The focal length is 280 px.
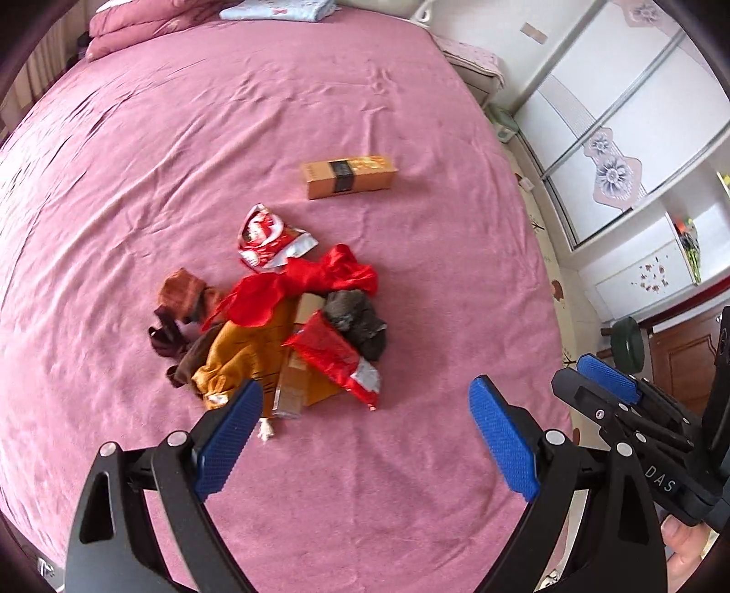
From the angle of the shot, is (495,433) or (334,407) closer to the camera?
(495,433)

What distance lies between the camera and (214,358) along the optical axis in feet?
0.694

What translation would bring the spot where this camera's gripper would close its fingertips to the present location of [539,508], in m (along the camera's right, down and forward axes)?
(0.042, 0.014, -0.086)

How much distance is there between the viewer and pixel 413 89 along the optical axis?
552mm

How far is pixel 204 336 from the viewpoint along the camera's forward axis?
22.3 centimetres

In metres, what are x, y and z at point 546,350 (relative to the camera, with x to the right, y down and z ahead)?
(0.288, 0.072, 0.380)

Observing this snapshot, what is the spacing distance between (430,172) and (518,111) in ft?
6.186

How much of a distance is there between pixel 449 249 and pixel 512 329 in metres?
0.149

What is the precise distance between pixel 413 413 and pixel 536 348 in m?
0.234

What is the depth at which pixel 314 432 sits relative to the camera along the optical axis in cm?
25.2

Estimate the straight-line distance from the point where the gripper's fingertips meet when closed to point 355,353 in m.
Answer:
0.127

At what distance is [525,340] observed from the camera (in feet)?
1.215

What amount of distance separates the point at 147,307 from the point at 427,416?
0.339m

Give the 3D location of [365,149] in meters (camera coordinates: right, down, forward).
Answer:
(-0.001, -0.249, 0.402)

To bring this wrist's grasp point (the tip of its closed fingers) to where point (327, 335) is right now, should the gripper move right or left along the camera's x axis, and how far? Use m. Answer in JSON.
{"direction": "left", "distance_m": 0.034}

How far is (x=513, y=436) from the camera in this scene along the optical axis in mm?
75

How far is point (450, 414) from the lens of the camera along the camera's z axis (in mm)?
295

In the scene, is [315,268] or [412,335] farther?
[412,335]

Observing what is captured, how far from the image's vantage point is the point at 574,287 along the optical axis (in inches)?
50.99

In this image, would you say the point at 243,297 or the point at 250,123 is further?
the point at 250,123

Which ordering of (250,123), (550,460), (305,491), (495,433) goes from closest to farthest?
(550,460)
(495,433)
(305,491)
(250,123)

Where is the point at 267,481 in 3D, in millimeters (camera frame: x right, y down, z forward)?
(-97, 171, 223)

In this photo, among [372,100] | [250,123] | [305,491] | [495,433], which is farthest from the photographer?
[372,100]

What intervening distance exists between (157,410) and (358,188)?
0.366 m

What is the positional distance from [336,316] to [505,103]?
2.221 meters

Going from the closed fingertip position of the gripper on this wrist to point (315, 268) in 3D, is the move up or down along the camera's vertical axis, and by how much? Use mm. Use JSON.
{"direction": "up", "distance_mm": 71}

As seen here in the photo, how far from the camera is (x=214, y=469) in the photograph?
68 millimetres
